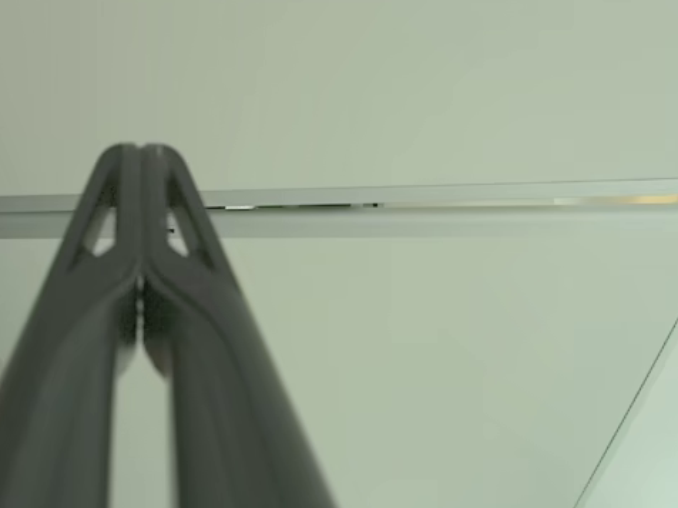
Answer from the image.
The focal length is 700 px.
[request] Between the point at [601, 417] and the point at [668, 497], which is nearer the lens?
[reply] The point at [601, 417]
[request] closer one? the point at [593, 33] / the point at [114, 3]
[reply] The point at [114, 3]
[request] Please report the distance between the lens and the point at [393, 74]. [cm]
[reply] 82.5 centimetres
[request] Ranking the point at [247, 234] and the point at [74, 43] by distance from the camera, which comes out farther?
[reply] The point at [247, 234]
